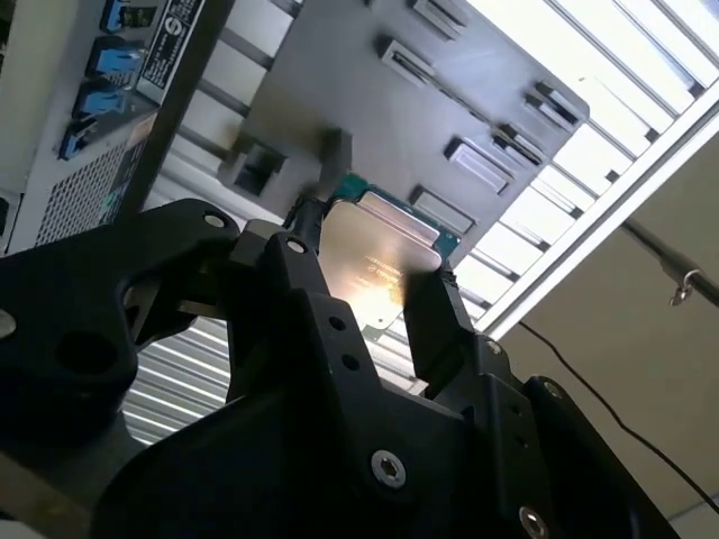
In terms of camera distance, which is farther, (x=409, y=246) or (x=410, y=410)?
(x=409, y=246)

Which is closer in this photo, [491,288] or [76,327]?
[76,327]

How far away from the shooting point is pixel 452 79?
1.050 feet

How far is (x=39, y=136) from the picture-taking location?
172 mm

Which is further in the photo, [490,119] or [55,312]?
[490,119]

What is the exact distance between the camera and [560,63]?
324 mm

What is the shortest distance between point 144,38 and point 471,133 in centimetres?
23.2

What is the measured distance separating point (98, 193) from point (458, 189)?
0.26m

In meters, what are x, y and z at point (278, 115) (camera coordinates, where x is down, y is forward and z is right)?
(-0.115, 0.332, -0.060)

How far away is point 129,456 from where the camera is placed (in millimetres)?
61

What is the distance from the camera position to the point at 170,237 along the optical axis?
9.3 cm

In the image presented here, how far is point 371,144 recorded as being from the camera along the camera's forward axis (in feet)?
1.13

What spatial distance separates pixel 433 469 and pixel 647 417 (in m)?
2.18

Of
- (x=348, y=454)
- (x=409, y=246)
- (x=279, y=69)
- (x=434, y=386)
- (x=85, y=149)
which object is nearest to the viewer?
(x=348, y=454)

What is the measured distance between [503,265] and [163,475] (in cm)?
39.5

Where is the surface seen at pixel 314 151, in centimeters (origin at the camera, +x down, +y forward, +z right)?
(-9.2, 34.6, -3.5)

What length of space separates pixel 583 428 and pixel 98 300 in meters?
0.10

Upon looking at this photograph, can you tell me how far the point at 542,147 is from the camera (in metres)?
0.35

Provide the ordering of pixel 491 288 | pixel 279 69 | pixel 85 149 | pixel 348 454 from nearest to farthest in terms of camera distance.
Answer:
1. pixel 348 454
2. pixel 85 149
3. pixel 279 69
4. pixel 491 288

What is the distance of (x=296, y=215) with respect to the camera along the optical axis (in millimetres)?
138

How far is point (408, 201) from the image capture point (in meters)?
0.37

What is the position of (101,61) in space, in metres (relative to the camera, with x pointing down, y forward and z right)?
(-0.086, 0.183, -0.107)
